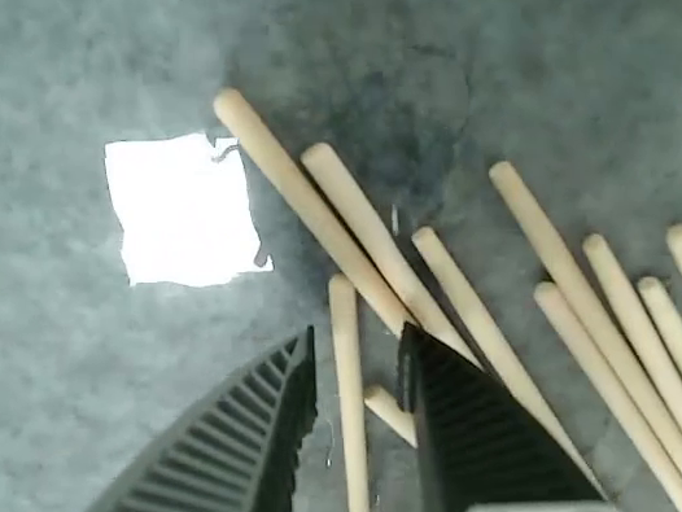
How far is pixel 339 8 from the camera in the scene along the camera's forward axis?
0.096 metres

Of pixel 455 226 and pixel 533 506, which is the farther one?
pixel 455 226

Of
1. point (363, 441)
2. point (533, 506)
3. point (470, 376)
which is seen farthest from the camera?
point (363, 441)

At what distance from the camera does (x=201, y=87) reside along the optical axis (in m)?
0.104

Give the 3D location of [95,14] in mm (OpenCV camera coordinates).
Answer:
(-40, -39, 97)

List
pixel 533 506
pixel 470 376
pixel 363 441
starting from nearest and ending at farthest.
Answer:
pixel 533 506, pixel 470 376, pixel 363 441

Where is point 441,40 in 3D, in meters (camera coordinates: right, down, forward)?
(0.017, -0.036, 0.099)

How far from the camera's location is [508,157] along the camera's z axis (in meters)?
0.111

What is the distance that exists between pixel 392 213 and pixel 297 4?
0.144 feet

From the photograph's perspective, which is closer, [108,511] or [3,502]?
[108,511]

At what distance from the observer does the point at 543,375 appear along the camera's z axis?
14.4cm

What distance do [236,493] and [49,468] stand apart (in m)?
0.113

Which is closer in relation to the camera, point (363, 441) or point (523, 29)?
point (523, 29)

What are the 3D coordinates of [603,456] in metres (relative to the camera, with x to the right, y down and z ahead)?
(0.072, 0.055, 0.161)

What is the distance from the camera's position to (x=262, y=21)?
0.097 meters

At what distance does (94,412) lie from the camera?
15.5 cm

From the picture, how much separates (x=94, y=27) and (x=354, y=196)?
5.3cm

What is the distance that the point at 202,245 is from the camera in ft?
0.405

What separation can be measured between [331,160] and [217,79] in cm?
2.5

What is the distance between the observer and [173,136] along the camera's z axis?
0.357 ft

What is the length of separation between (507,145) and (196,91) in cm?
5.8

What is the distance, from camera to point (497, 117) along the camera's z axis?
0.349ft

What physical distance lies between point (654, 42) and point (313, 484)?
0.137 meters
